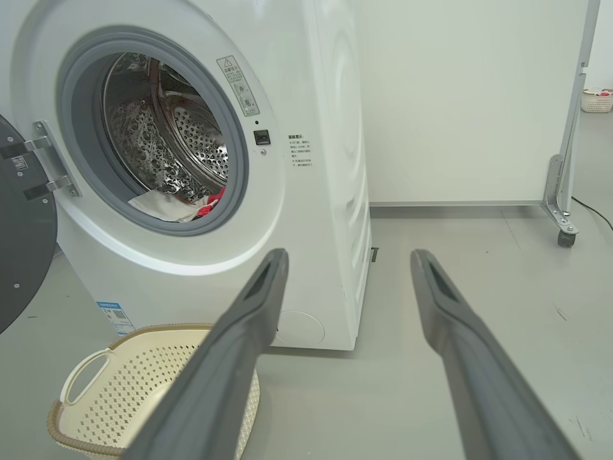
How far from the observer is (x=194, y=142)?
3.065 feet

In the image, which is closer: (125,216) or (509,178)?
(125,216)

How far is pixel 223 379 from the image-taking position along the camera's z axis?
0.065 m

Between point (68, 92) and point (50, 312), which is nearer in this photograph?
point (68, 92)

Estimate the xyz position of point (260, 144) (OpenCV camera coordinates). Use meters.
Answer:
(-0.069, -0.129, 0.484)

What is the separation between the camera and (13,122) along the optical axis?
1.849ft

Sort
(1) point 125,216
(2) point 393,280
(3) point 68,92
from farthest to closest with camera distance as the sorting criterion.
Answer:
1. (2) point 393,280
2. (1) point 125,216
3. (3) point 68,92

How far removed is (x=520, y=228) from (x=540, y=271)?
0.241m

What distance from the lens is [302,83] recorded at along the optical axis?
16.43 inches

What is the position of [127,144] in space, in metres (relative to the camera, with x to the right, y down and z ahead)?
(-0.438, -0.208, 0.812)

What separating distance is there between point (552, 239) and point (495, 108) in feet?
1.463

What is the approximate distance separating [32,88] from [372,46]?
794mm

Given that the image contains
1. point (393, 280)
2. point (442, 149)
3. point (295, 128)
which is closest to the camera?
point (295, 128)

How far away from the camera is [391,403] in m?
0.550

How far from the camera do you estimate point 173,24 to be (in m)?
0.441

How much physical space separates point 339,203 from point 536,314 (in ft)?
1.840

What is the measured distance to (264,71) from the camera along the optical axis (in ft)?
1.386

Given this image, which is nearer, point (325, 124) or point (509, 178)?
point (325, 124)

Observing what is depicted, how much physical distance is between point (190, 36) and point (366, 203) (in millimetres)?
607

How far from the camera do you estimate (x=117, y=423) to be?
0.573 metres

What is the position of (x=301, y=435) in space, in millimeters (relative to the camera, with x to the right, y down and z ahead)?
(-11, 366, 530)

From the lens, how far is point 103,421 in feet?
1.798

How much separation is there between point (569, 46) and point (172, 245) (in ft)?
3.647
